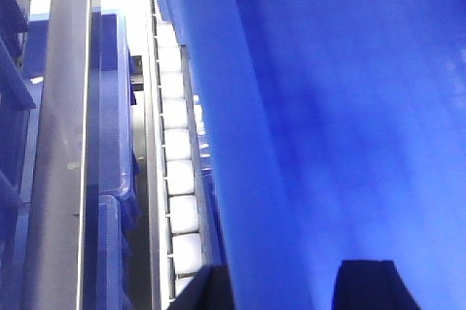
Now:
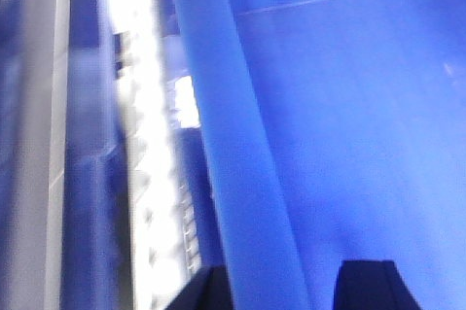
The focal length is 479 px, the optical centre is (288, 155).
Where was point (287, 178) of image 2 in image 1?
[289, 178]
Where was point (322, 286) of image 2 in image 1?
[325, 286]
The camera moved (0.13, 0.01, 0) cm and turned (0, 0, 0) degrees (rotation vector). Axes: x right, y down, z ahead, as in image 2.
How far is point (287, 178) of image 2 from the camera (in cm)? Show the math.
Match in image 1: (289, 178)
Lens distortion: small
Corrected for the turn = (289, 178) rotated by (0, 0, 0) degrees = (289, 178)
Parallax in x = 289 - 287 = 2 px, too small to triangulate
Depth by eye ≈ 29.6 cm
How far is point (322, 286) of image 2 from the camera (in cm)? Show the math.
Match in image 1: (325, 286)
Lens distortion: small
Corrected for the turn = (325, 286) rotated by (0, 0, 0) degrees = (325, 286)
Parallax in x = 325 - 322 = 3 px, too small to triangulate
Depth by eye ≈ 26.3 cm
